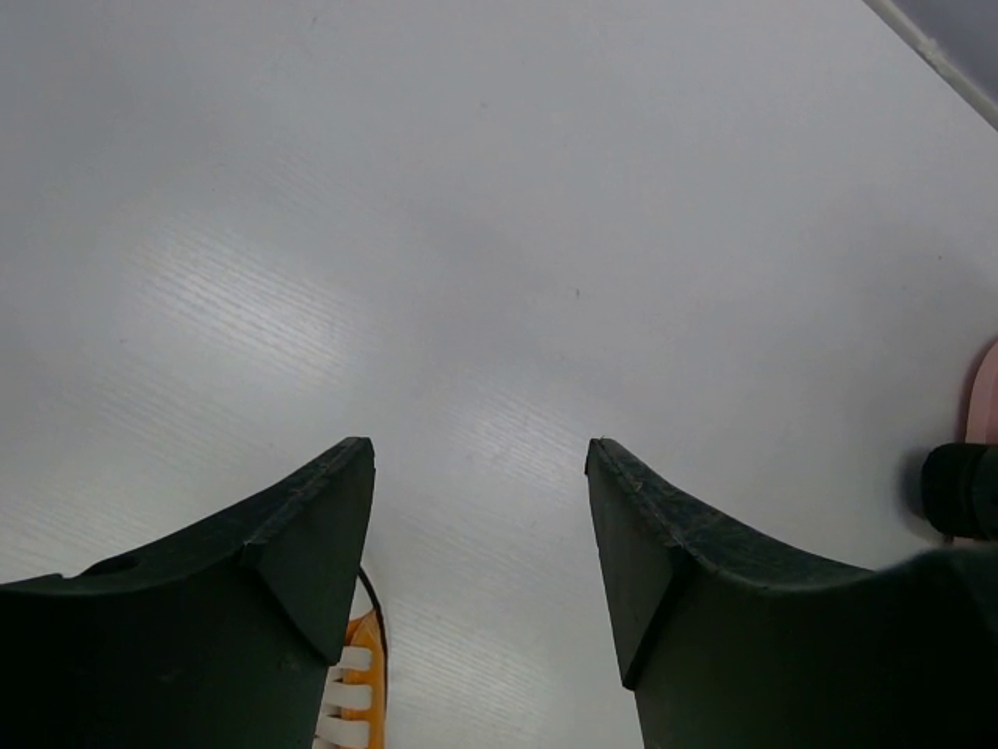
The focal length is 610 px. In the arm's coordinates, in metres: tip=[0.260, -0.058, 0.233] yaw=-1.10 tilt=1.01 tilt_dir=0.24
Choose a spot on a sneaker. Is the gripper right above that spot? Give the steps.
Sneaker: at (354, 698)
Going straight down, the gripper lands at: (364, 441)
Offset right in the image: about -0.010 m
Offset up in the image: about -0.126 m
Image right, in the arm's axes = (cos(yaw), sin(yaw)) = (cos(-1.10), sin(-1.10)) = (0.454, -0.891)
Image up, in the arm's axes = (-sin(yaw), cos(yaw)) = (0.891, 0.454)
Move = offset right * image right + offset up * image up = -0.010 * (0.454, -0.891) + (-0.126) * (0.891, 0.454) = (-0.117, -0.048) m
New position = tip + move = (0.260, -0.058) + (-0.117, -0.048) = (0.143, -0.106) m
Length of the move = sqrt((-0.117)^2 + (-0.048)^2) = 0.126 m
Lined up (within 0.02 m)? 0.126 >= 0.02, so no
